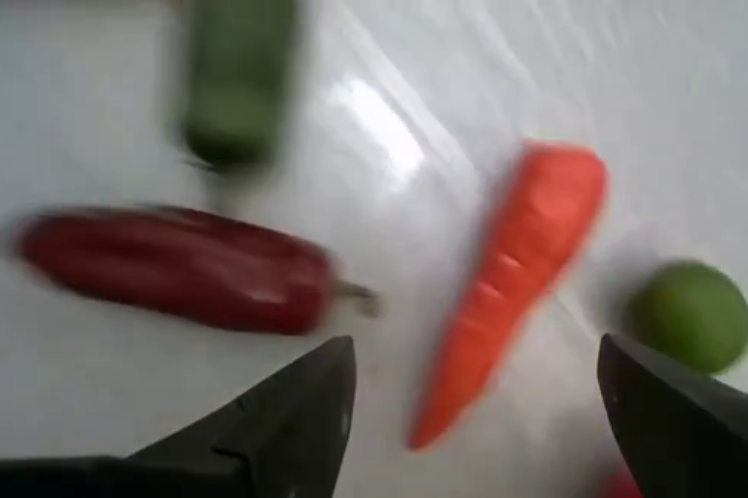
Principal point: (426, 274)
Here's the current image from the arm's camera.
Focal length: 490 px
### Give the 3D coordinates of the long orange toy carrot relative to the camera origin, in centimetres, with the axis convention x right, y down, z forward.
(3.2, 0.3, 20.6)

### Where is the dark red toy chili pepper located with respect to the camera? Answer as x, y, z in centimetres, with axes x right, y down, z forward.
(-9.5, 0.0, 18.7)

### position of the small round green lime wrt camera, x right, y down, z forward, units centimetres?
(11.2, 1.8, 21.4)

